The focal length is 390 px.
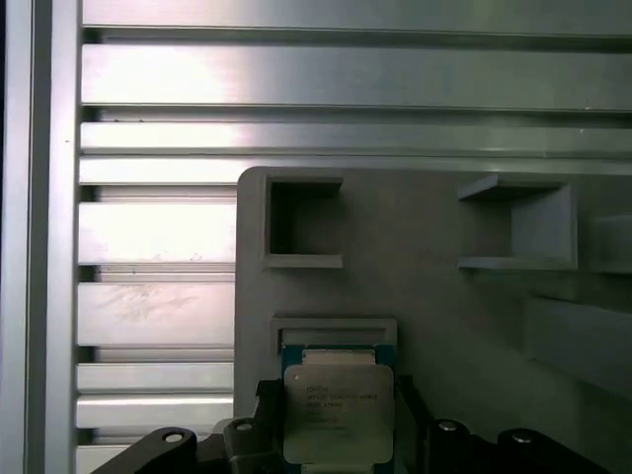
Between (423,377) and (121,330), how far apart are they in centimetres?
14.9

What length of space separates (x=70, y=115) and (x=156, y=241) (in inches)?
3.03

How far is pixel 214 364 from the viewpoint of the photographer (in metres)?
0.193

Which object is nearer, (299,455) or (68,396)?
(299,455)

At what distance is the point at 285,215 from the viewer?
0.621ft

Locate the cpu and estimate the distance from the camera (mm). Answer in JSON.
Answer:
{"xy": [338, 414], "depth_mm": 149}

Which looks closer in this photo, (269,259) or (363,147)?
(269,259)

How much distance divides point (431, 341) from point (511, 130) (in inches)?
4.57

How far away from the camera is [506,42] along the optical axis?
20.3 cm

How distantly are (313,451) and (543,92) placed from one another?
0.206m

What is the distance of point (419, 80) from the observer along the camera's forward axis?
0.201 metres

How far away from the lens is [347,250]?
190mm

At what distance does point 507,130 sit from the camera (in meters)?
0.202

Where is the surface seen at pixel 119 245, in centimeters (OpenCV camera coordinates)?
(-9.6, 0.2, 19.3)

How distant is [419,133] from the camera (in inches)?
7.90

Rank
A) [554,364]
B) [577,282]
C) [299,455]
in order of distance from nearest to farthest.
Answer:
1. [299,455]
2. [554,364]
3. [577,282]

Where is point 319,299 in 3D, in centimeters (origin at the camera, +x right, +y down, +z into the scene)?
(0.3, 2.8, 18.8)

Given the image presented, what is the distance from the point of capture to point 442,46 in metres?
0.202
